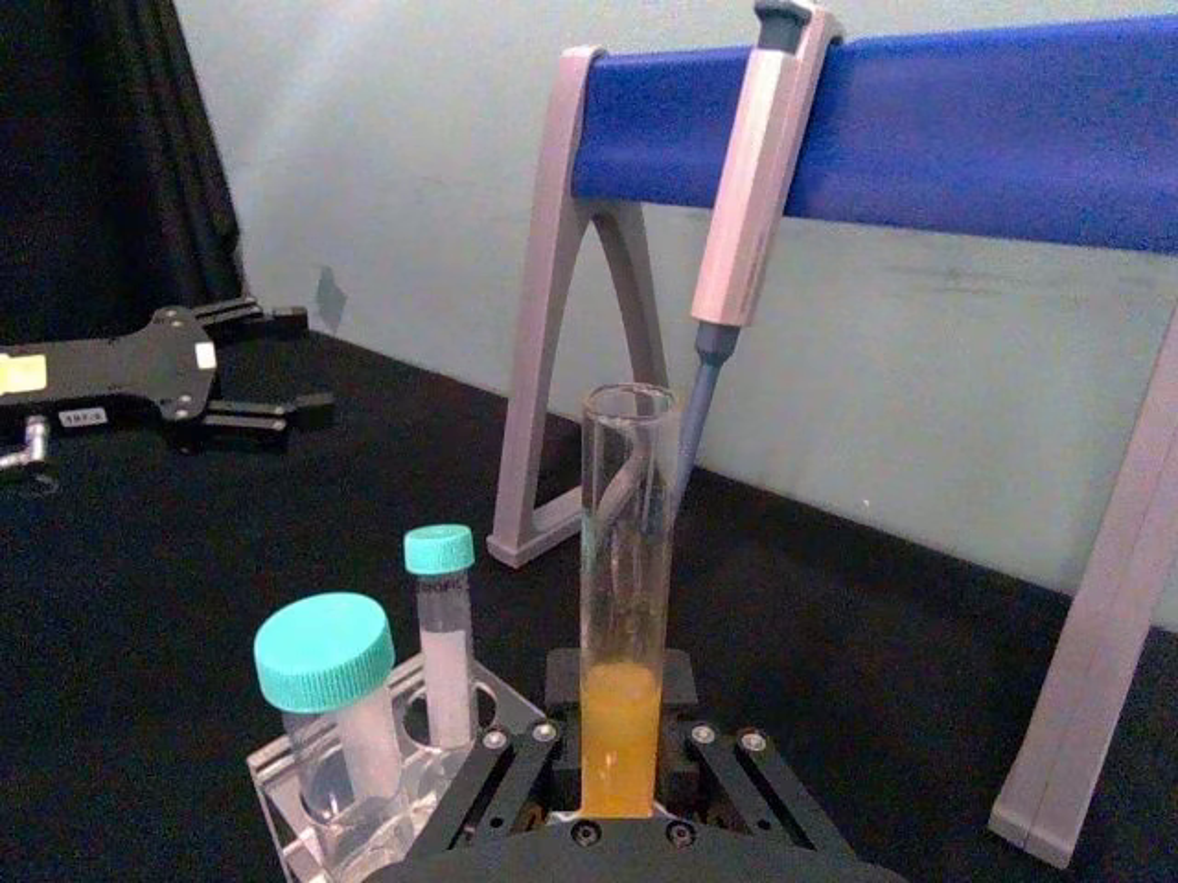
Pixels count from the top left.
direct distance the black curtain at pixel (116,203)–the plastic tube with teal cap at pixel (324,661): 89.3 centimetres
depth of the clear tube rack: 21.1 centimetres
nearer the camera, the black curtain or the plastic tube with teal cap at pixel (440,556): The plastic tube with teal cap
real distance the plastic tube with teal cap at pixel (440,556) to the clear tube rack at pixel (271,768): 7.8 centimetres
